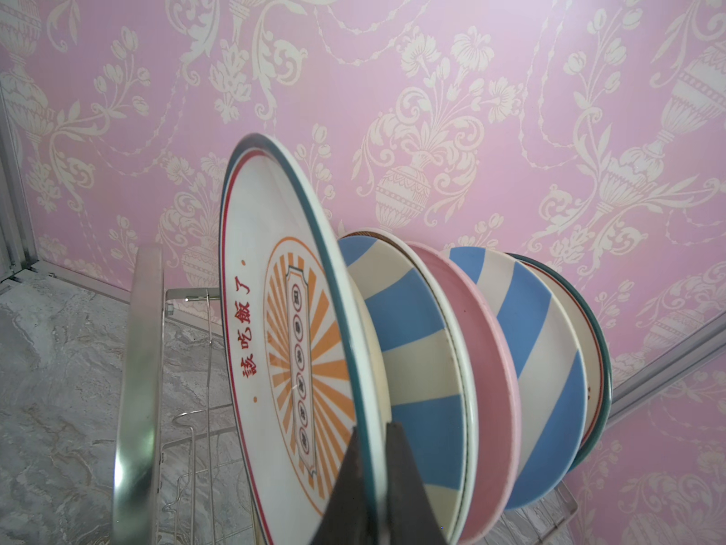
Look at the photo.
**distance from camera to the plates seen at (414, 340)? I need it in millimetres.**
approx. 164 millimetres

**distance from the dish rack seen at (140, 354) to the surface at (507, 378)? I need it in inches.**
approx. 6.8 inches

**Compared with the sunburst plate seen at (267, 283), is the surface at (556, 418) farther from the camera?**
yes

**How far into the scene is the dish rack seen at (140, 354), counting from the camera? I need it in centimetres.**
approx. 13.3 centimetres

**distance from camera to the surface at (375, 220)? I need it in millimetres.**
approx. 497 millimetres

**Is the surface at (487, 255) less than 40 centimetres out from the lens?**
yes

